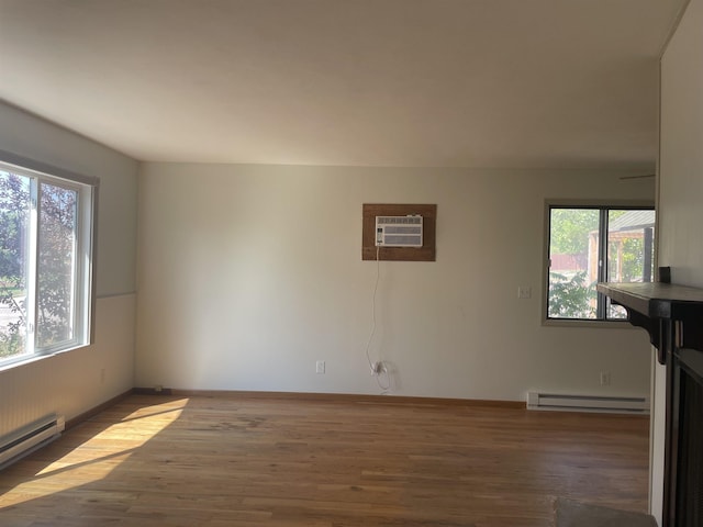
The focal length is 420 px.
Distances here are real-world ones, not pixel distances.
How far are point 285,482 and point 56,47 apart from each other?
103 inches

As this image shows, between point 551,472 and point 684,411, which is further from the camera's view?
point 551,472

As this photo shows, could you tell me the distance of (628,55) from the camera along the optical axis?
189 cm

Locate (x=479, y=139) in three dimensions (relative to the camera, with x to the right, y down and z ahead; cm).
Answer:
(97, -94, 322)

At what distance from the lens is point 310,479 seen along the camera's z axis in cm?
270

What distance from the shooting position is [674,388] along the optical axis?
151 centimetres

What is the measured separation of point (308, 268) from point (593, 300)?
2.80 meters

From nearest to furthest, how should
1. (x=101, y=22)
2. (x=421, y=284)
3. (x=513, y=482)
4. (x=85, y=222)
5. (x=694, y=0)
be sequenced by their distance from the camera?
(x=694, y=0)
(x=101, y=22)
(x=513, y=482)
(x=85, y=222)
(x=421, y=284)

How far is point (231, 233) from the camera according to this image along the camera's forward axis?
13.9 ft

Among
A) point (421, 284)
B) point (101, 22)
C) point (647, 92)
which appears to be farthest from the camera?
point (421, 284)

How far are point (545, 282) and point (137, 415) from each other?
3935mm

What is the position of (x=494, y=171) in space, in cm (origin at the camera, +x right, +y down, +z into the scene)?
(140, -90, 415)

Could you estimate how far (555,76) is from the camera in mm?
2111

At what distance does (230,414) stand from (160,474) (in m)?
1.06

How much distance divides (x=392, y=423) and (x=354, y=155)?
2.37 m

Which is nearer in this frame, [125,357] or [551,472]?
[551,472]

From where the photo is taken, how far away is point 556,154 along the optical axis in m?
3.57

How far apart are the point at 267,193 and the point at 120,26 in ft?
8.26

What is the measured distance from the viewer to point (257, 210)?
13.9ft

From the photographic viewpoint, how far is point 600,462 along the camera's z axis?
303cm

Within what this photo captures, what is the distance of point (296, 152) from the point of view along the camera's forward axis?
12.2 feet

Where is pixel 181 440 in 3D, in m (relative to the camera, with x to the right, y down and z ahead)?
(-1.29, 1.35, 3.22)
